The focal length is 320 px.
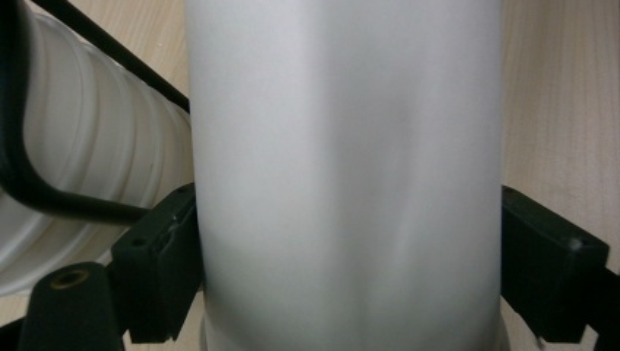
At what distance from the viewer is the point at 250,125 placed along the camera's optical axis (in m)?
0.05

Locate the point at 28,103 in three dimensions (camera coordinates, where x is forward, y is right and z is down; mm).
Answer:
(69, -62, -16)

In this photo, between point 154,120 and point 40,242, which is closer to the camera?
point 40,242

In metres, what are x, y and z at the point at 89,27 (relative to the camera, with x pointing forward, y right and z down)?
(0.105, -0.074, -0.050)

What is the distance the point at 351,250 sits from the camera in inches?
2.08

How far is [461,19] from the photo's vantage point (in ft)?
0.17

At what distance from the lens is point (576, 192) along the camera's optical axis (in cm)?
15.4

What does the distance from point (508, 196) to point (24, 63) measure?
11.1cm

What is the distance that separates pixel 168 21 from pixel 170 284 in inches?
8.87

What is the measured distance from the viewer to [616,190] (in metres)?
0.15

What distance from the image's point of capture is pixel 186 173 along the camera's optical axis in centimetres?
11.9

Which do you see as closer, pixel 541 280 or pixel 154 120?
pixel 541 280

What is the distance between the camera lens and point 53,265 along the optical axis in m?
0.09

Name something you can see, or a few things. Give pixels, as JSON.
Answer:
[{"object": "black cable", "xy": [46, 195]}]

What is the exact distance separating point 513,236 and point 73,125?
108 mm

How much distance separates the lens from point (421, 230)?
0.178 feet

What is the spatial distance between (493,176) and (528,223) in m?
0.01

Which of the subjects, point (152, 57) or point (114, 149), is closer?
point (114, 149)
